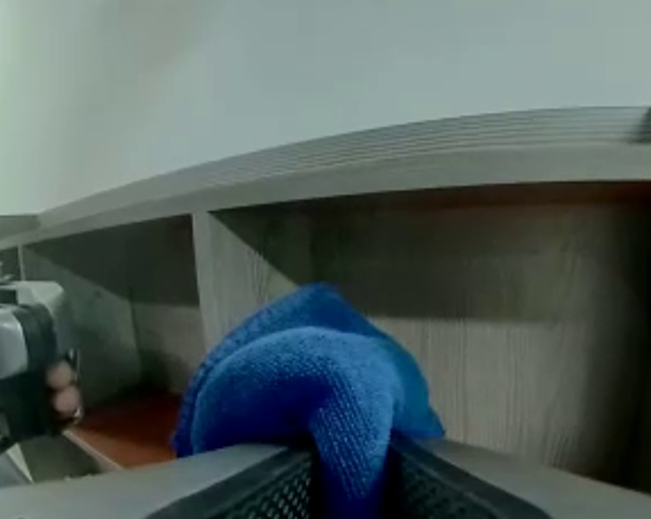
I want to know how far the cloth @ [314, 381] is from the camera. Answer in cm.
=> 8.9 centimeters
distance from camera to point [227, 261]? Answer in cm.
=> 19.3 centimeters
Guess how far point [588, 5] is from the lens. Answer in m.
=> 0.183 meters
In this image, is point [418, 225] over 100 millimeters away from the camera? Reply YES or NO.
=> YES
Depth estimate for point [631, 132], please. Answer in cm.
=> 17.3 centimeters
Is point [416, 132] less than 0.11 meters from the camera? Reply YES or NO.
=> NO
